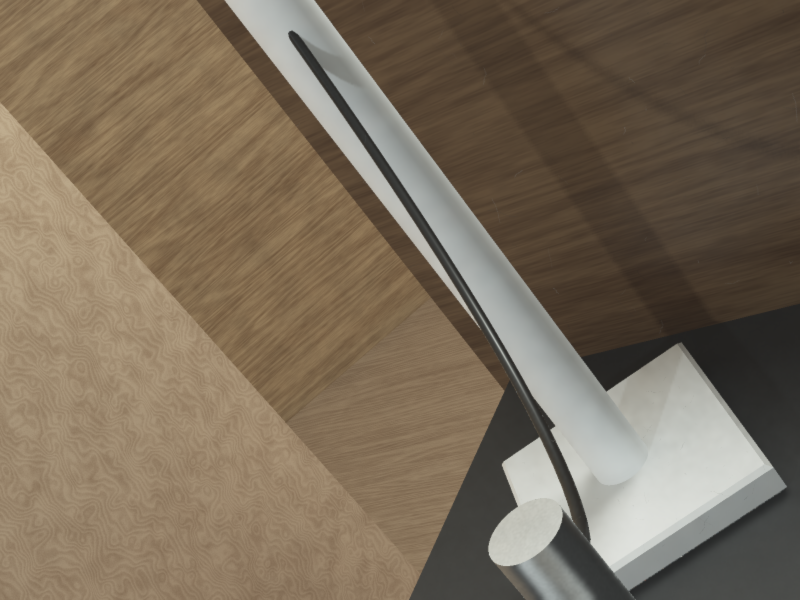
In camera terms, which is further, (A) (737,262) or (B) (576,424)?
(A) (737,262)

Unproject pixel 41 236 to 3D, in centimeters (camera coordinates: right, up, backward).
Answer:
(-19.5, 3.5, -76.0)

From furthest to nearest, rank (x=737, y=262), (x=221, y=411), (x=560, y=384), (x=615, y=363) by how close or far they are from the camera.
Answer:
(x=221, y=411), (x=615, y=363), (x=737, y=262), (x=560, y=384)

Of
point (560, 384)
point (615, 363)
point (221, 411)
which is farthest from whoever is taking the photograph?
point (221, 411)

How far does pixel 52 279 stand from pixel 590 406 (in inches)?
13.35

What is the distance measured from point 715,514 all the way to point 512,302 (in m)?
0.111

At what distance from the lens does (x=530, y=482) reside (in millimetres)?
609

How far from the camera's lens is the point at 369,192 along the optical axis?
67.1 cm

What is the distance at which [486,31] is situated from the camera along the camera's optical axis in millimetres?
581

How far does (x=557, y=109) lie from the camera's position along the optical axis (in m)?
0.594

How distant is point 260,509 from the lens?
83.1 cm

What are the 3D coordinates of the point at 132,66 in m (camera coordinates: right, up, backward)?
(-0.470, 0.410, -2.451)

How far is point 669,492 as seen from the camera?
1.794ft

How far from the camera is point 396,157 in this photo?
501mm

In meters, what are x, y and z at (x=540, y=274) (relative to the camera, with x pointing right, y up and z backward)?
(0.067, 0.012, -0.664)

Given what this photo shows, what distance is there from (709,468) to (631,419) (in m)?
0.061

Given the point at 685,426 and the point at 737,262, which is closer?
the point at 685,426

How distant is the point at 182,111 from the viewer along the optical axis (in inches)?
98.40

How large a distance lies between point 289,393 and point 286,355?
78mm

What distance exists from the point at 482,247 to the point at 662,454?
4.76 inches

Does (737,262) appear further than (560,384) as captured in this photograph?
Yes

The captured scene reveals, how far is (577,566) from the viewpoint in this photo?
0.266m

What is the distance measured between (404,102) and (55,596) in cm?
31.3
